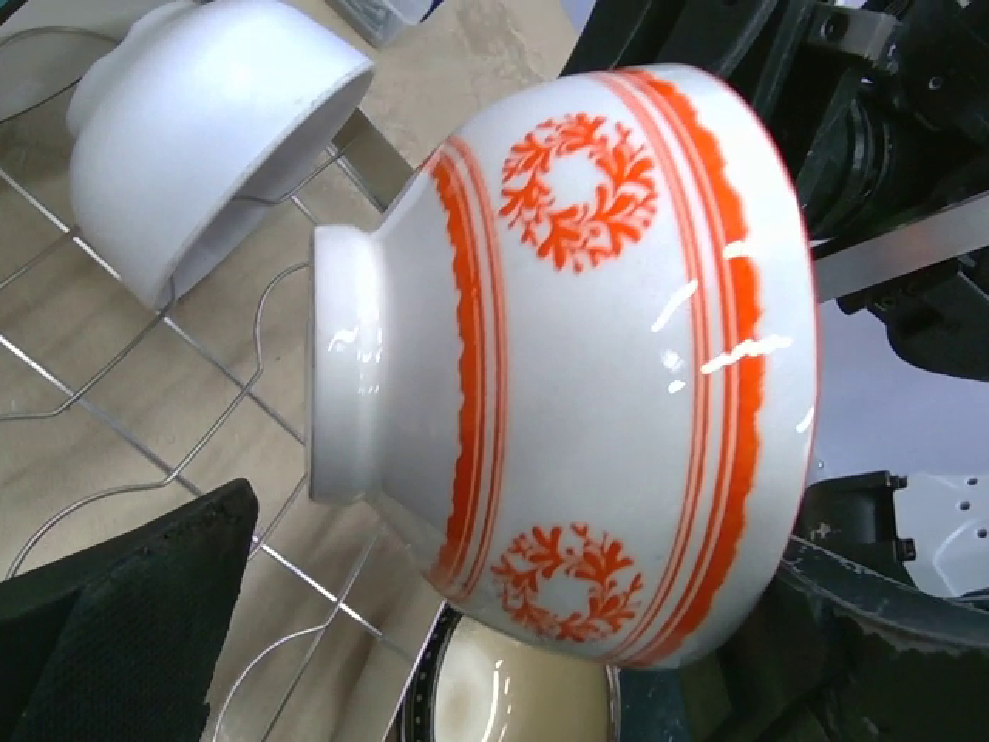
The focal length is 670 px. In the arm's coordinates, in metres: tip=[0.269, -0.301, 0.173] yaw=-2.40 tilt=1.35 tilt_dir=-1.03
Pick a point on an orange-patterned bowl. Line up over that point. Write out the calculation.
Orange-patterned bowl: pixel (564, 359)
Going straight down, the gripper lands at: (189, 573)
Error right in the picture ≈ -0.035 m (measured parallel to the ground, though from here the point appears right of the landing spot)
Error up in the picture ≈ -0.003 m
Picture right, in the arm's axes = (cos(yaw), sin(yaw)) = (cos(-2.40), sin(-2.40)) = (-0.737, -0.675)
Picture up, in the arm's axes = (-sin(yaw), cos(yaw)) = (0.675, -0.737)
Move = error right × picture right + error up × picture up = -0.035 × (-0.737, -0.675) + (-0.003) × (0.675, -0.737) = (0.024, 0.026) m
Goal = tip + move = (0.269, -0.301) + (0.024, 0.026) = (0.293, -0.275) m
Length of the move = √(0.024² + 0.026²) = 0.035 m
Lined up before moving (within 0.02 m)? 0.035 ≥ 0.02, so no
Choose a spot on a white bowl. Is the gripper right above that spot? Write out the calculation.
White bowl: pixel (209, 112)
Going straight down, the gripper lands at: (189, 573)
Error right in the picture ≈ -0.062 m (measured parallel to the ground, though from here the point appears right of the landing spot)
Error up in the picture ≈ 0.100 m
Picture right, in the arm's axes = (cos(yaw), sin(yaw)) = (cos(-2.40), sin(-2.40)) = (-0.737, -0.675)
Picture up, in the arm's axes = (-sin(yaw), cos(yaw)) = (0.675, -0.737)
Move = error right × picture right + error up × picture up = -0.062 × (-0.737, -0.675) + 0.100 × (0.675, -0.737) = (0.113, -0.032) m
Goal = tip + move = (0.269, -0.301) + (0.113, -0.032) = (0.382, -0.333) m
Length of the move = √(0.113² + (-0.032)²) = 0.117 m
Lined up (within 0.02 m)? 0.117 ≥ 0.02, so no
